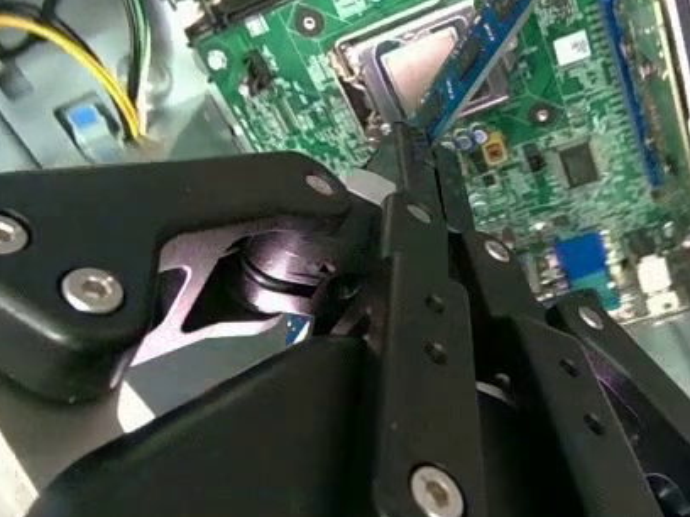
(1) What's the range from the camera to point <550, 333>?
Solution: Roughly 103 millimeters from the viewpoint.
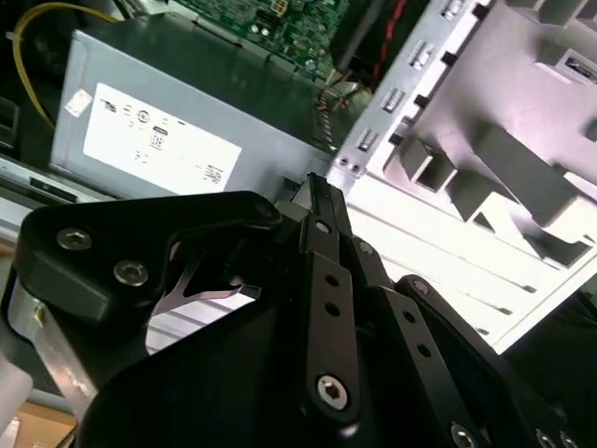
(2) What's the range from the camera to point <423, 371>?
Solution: Roughly 78 millimeters from the viewpoint.
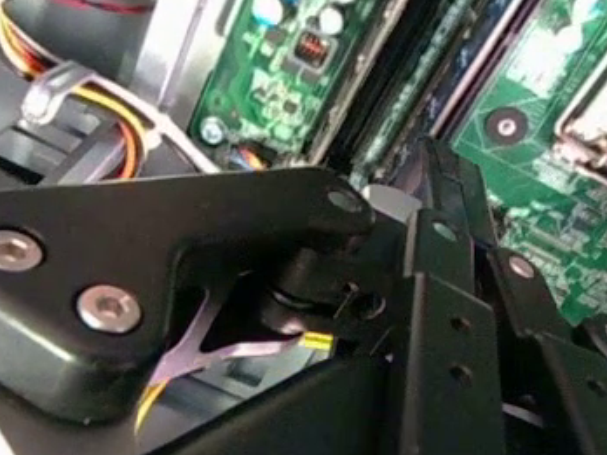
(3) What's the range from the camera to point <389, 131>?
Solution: Roughly 196 millimeters from the viewpoint.
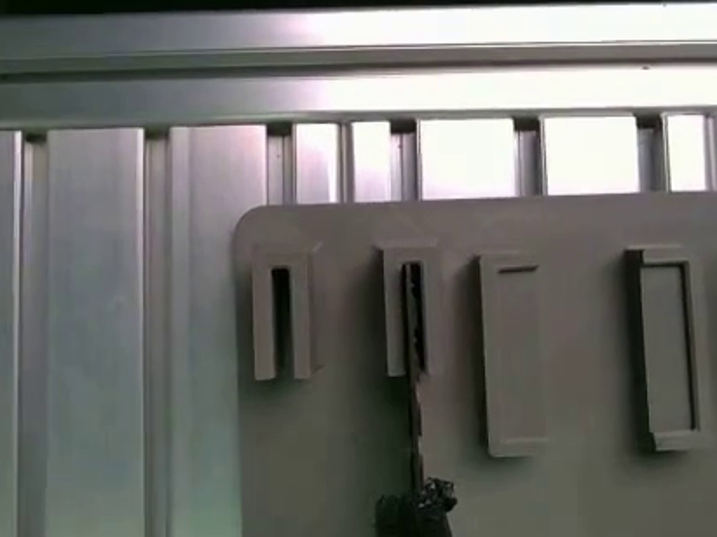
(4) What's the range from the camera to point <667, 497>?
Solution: Roughly 214 millimeters from the viewpoint.
